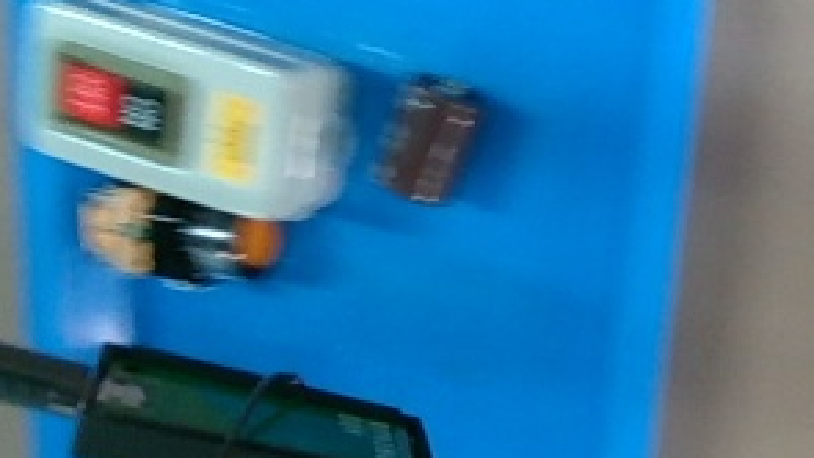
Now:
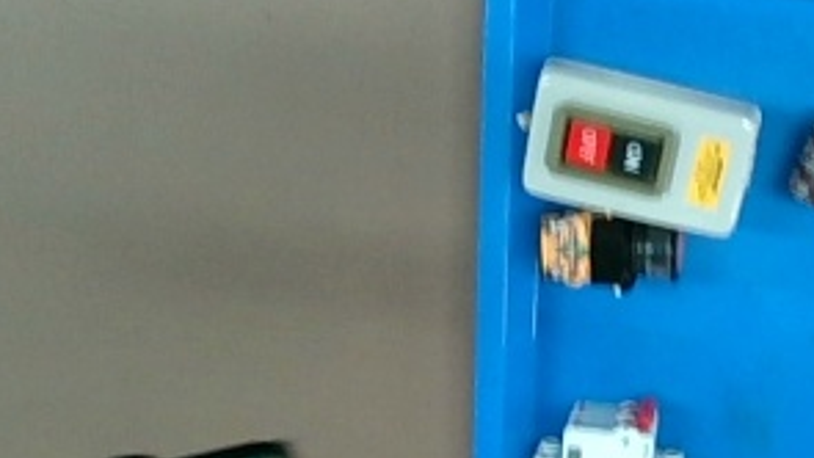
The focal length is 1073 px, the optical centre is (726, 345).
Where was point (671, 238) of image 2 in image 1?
[230, 223]
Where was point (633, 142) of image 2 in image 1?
[144, 94]
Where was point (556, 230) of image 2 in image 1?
[100, 204]
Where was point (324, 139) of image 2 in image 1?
out of view
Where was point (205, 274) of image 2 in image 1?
out of view
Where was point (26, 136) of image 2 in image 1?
out of view
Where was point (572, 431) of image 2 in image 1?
hidden
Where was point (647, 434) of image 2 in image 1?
out of view
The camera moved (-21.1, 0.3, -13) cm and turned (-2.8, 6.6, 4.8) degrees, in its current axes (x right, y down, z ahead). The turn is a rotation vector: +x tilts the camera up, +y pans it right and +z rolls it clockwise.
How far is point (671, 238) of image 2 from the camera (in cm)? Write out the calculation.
In image 1: (230, 223)
Lens distortion: small
Corrected for the turn = (230, 223) rotated by (2.8, -6.6, -4.8) degrees = (56, 210)
Shift in x = 56 − 671 = -615 px
Pixels from centre = 56 − 726 = -670 px
Depth = (focal length × move right − pixels from centre × move ahead) ÷ shift = (1073 × (-21.1) − (-670) × (-13)) ÷ (-615) = (-22640.3 − 8710) ÷ (-615) = -31350.3 ÷ (-615) = 51.0 cm
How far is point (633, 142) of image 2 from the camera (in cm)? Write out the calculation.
In image 1: (144, 94)
Lens distortion: small
Corrected for the turn = (144, 94) rotated by (2.8, -6.6, -4.8) degrees = (-60, 76)
Shift in x = -60 − 633 = -693 px
Pixels from centre = -60 − 726 = -786 px
Depth = (focal length × move right − pixels from centre × move ahead) ÷ shift = (1073 × (-21.1) − (-786) × (-13)) ÷ (-693) = (-22640.3 − 10218) ÷ (-693) = -32858.3 ÷ (-693) = 47.4 cm
